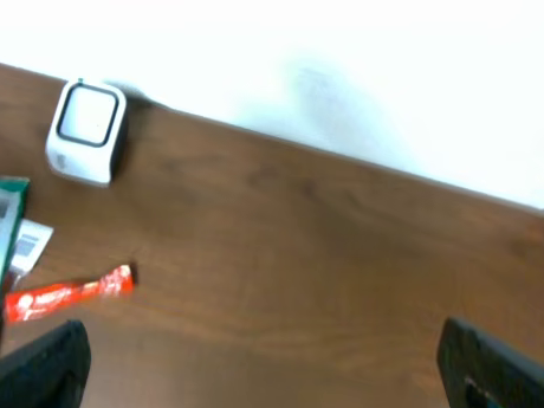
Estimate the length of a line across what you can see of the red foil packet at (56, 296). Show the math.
Actual span ≈ 16.2 cm
Edge pixels: (3, 310), (133, 278)
Apparent span = √((133 - 3)² + (310 - 278)²) = 134 px
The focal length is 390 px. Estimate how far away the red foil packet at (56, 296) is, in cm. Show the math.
Depth = focal length · actual span / apparent span = 390 · 16.2 / 134 = 47.1 cm
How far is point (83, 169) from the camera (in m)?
0.55
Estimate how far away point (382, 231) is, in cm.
63.1
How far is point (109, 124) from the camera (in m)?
0.54
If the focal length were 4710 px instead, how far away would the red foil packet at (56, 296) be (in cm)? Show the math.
Depth = focal length · actual span / apparent span = 4710 · 16.2 / 134 = 569.4 cm
